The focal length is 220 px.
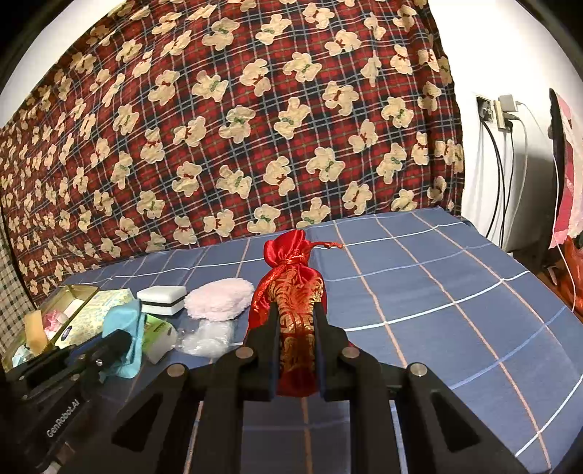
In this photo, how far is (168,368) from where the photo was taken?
63mm

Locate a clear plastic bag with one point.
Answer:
(208, 335)

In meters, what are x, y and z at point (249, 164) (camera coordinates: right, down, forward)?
(-0.087, -0.169, 0.413)

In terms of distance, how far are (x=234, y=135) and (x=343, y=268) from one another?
313 mm

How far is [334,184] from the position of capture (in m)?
0.436

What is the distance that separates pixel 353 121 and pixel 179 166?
35.4cm

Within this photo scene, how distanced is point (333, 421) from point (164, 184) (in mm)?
482

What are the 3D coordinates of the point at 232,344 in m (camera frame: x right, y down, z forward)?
(-0.063, 0.095, 0.210)

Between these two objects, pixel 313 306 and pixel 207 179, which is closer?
pixel 313 306

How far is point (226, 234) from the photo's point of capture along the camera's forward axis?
47.9cm

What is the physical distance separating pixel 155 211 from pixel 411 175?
0.572 m

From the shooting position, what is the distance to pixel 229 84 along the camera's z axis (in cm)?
32.3

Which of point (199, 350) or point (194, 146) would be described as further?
point (194, 146)

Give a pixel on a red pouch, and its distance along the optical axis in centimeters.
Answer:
(292, 292), 11.8 centimeters

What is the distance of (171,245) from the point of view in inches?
18.82

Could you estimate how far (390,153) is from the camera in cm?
40.4

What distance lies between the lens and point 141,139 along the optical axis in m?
0.339

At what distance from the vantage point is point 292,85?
0.342 metres
